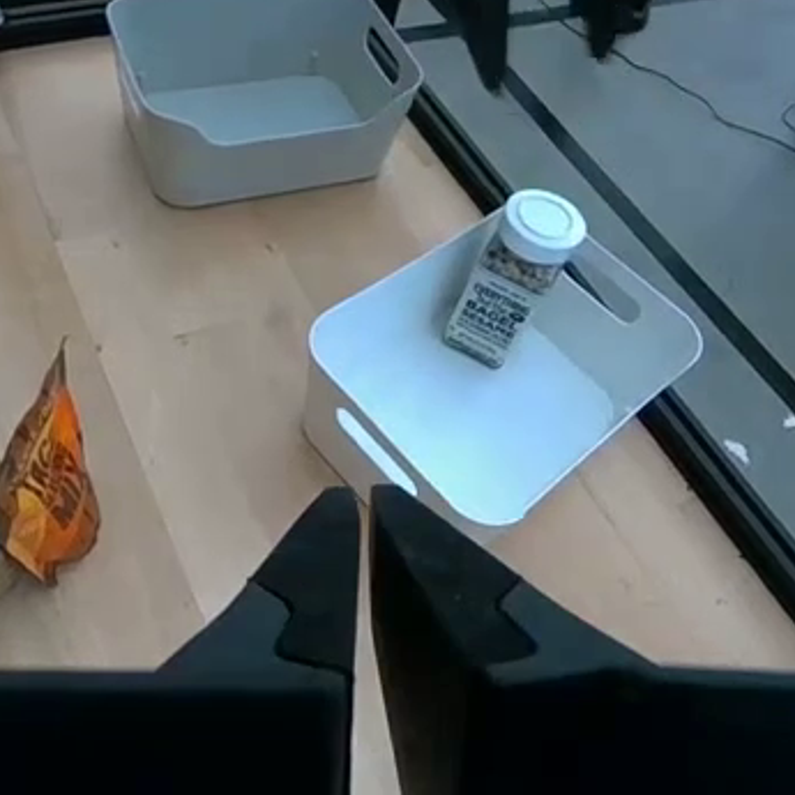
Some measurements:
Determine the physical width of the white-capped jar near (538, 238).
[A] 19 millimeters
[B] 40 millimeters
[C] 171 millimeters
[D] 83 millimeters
[B]
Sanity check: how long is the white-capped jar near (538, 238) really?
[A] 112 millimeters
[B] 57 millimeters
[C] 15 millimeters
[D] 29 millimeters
[A]
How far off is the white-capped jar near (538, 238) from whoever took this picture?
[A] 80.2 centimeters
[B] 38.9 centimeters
[B]
